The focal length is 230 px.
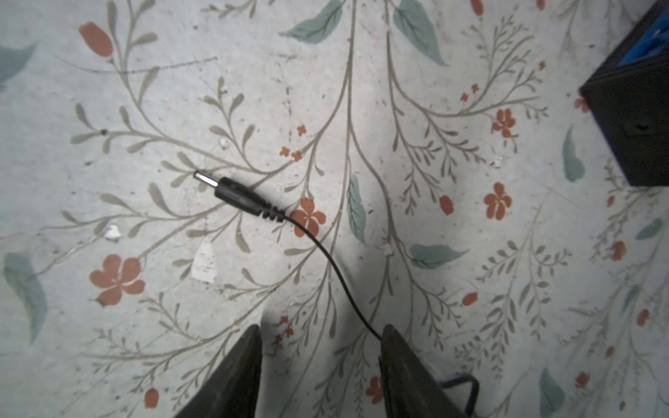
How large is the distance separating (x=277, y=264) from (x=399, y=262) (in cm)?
5.6

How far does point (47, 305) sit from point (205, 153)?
2.98 inches

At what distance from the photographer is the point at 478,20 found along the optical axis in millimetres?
105

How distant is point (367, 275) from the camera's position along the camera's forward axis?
4.27 inches

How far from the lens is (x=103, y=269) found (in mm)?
87

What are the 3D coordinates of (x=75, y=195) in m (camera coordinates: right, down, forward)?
(-0.086, -0.003, 0.082)

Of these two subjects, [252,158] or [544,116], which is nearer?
[252,158]

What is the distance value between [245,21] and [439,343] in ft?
0.53

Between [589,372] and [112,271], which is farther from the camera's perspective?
[589,372]

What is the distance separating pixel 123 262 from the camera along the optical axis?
8.8 cm

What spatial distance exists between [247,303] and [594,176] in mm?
190

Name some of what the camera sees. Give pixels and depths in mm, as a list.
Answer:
- plug (239,197): 90 mm
- floral table (108,108): 81 mm

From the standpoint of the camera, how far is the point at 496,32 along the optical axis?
107mm

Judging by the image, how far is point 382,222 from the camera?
0.350 ft

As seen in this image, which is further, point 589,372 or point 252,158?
point 589,372

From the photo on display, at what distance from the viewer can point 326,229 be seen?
0.10 metres

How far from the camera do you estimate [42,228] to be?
0.08m

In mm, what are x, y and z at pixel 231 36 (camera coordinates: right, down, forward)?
(-33, -58, 86)
